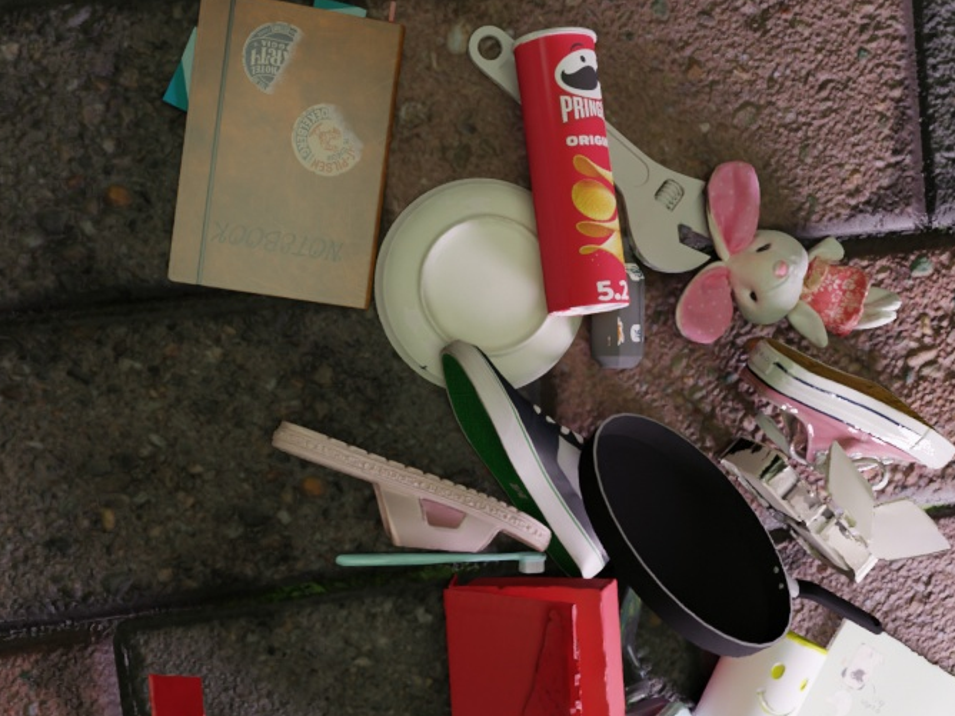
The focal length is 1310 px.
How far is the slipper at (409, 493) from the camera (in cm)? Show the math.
Opposite edges: (271, 441), (549, 542)
Actual size across the line of sight ≈ 24.1 cm
Size in the image = √((549 − 271)² + (542 − 441)²) = 296 px
Depth = focal length × actual size ÷ size in the image = 1310 × 24.1 ÷ 296 = 106.7 cm
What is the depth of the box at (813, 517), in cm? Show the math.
Opposite edges: (737, 438), (903, 559)
Actual size across the line of sight ≈ 17.1 cm
Size in the image = √((903 − 737)² + (559 − 438)²) = 205 px
Depth = focal length × actual size ÷ size in the image = 1310 × 17.1 ÷ 205 = 109.3 cm
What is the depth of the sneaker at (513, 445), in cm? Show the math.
Opposite edges: (453, 341), (606, 564)
Actual size across the line of sight ≈ 22.6 cm
Size in the image = √((606 − 453)² + (564 − 341)²) = 270 px
Depth = focal length × actual size ÷ size in the image = 1310 × 22.6 ÷ 270 = 109.7 cm
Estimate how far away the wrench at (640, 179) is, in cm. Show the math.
Opposite edges: (492, 25), (697, 269)
Actual size across the line of sight ≈ 27.1 cm
Size in the image = √((697 − 492)² + (269 − 25)²) = 319 px
Depth = focal length × actual size ÷ size in the image = 1310 × 27.1 ÷ 319 = 111.3 cm
